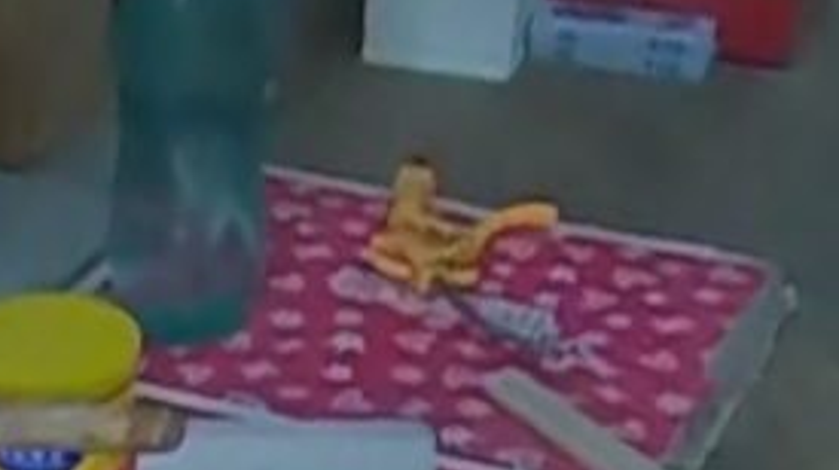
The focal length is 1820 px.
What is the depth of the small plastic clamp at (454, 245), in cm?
103.2
